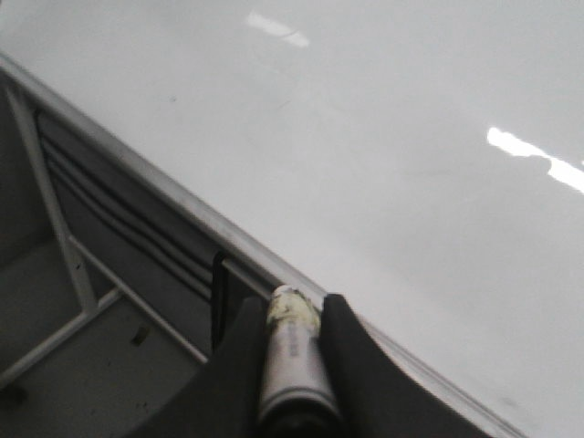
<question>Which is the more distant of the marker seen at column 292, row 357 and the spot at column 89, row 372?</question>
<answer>the spot at column 89, row 372</answer>
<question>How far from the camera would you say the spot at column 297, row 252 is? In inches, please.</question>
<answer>about 16 in</answer>
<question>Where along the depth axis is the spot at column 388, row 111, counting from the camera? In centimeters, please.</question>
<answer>about 37 cm</answer>
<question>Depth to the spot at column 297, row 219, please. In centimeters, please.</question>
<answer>about 41 cm</answer>
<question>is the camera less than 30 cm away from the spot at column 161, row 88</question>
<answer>nope</answer>
